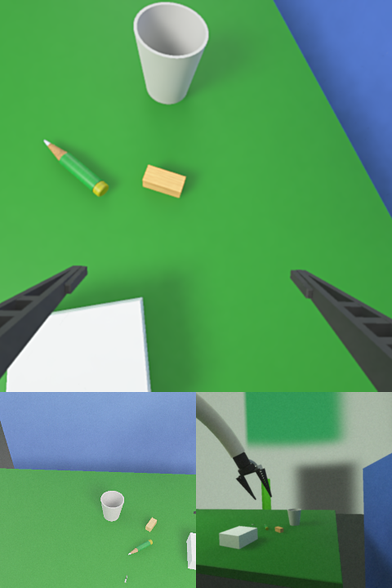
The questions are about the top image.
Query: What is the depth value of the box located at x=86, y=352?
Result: The box located at x=86, y=352 has a depth from the camera of 7.9 in.
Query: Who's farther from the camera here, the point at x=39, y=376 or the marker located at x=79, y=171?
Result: Comparing the marker located at x=79, y=171 and the point at x=39, y=376, the more distant object is the marker located at x=79, y=171.
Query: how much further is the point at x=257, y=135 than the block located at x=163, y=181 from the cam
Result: How much farther the point at x=257, y=135 is than the block located at x=163, y=181 from the camera: 2.6 in.
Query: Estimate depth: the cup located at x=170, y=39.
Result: The distance between the lens and the cup located at x=170, y=39 is 12.6 in.
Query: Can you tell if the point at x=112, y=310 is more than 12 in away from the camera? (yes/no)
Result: no
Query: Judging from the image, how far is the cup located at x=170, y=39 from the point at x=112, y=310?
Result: A string stretched from the cup located at x=170, y=39 to the point at x=112, y=310 would measure 12.3 in.
